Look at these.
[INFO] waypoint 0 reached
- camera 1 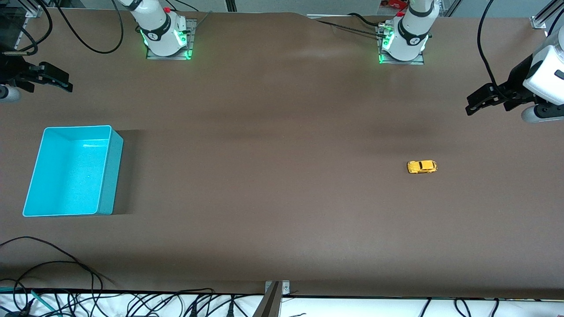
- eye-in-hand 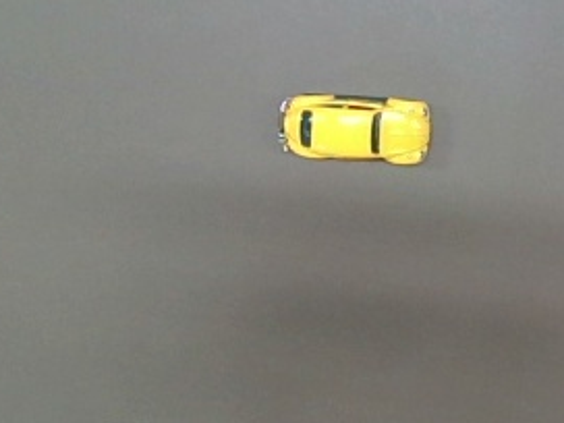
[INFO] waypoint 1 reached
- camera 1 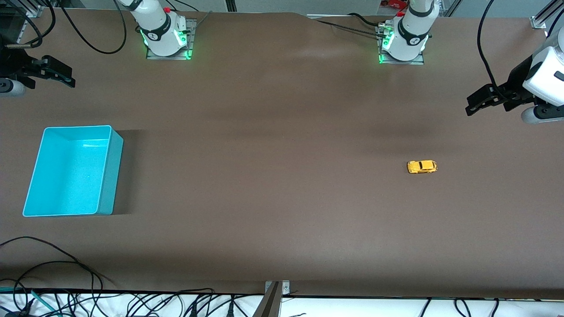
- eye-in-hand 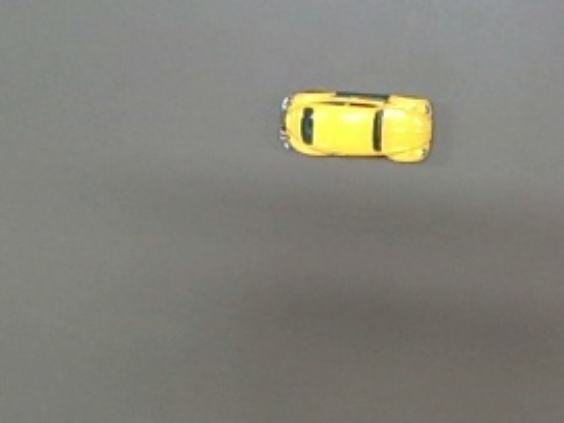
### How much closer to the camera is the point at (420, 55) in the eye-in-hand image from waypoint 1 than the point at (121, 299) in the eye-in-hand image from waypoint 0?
8.7 centimetres

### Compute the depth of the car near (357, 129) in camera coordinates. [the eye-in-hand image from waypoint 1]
55.9 centimetres

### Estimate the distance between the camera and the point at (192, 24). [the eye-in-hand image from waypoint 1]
60.1 centimetres

